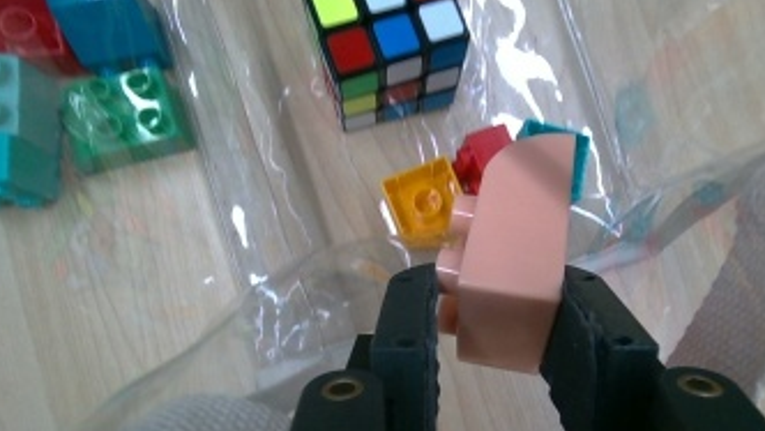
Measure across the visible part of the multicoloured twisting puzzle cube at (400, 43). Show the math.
Physical size ≈ 5.4 cm
Edges: (326, 63), (464, 27)
Size in pixels = √((464 − 326)² + (63 − 27)²) = 143 px
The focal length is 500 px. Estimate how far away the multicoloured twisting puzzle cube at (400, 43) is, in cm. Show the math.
Distance from the camera = focal length × physical size ÷ size in pixels = 500 × 5.4 ÷ 143 = 18.9 cm
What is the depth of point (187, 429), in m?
0.09
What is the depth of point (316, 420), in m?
0.06
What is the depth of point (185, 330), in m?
0.22
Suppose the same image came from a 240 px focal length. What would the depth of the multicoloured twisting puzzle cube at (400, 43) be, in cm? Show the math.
Distance from the camera = focal length × physical size ÷ size in pixels = 240 × 5.4 ÷ 143 = 9.1 cm
